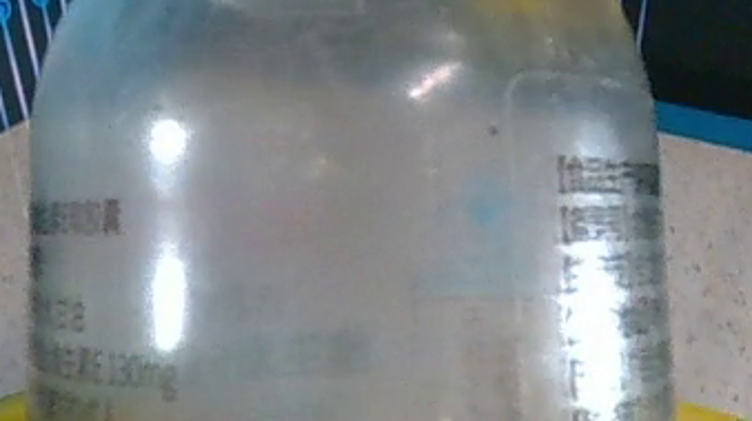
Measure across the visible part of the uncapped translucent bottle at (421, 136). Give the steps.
Actual size ~ 4.5 cm
Opposite edges: (32, 136), (655, 136)
Size in the image = 655 - 32 = 623 px
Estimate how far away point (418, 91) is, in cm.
5.3
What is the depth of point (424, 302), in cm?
5.1
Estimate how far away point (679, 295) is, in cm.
44.6
